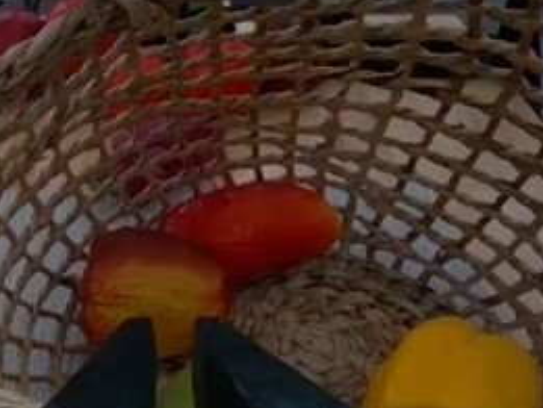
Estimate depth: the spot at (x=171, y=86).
32.6 cm

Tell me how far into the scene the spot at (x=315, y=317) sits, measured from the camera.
37.4 cm

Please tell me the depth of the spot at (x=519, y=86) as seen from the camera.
32.4 cm

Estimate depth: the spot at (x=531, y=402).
33.1 cm

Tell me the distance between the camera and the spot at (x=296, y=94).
34.7 cm

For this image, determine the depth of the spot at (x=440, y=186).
36.9 cm

